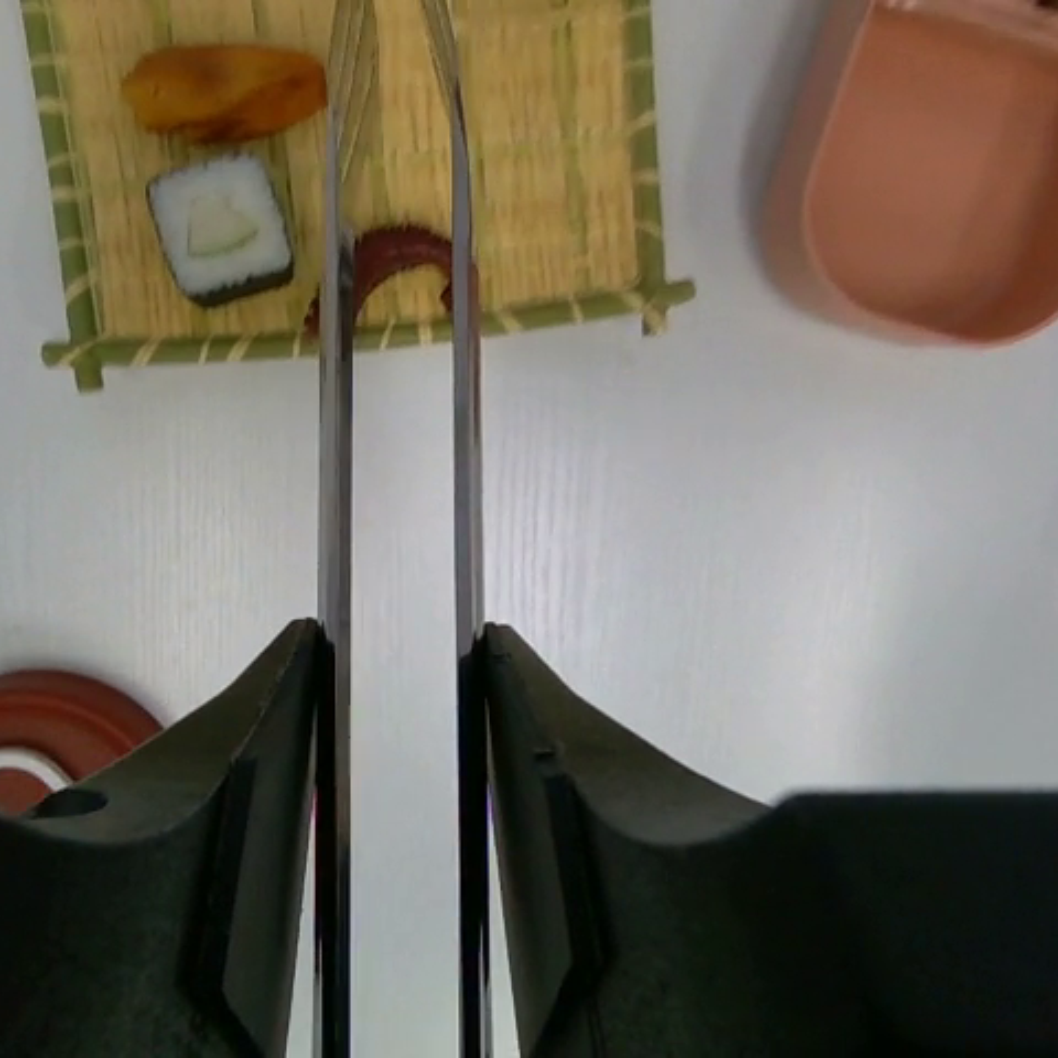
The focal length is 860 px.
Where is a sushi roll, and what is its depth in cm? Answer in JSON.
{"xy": [217, 210], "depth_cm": 28.1}
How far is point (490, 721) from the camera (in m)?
0.134
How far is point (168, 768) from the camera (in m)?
0.085
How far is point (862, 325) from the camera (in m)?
0.299
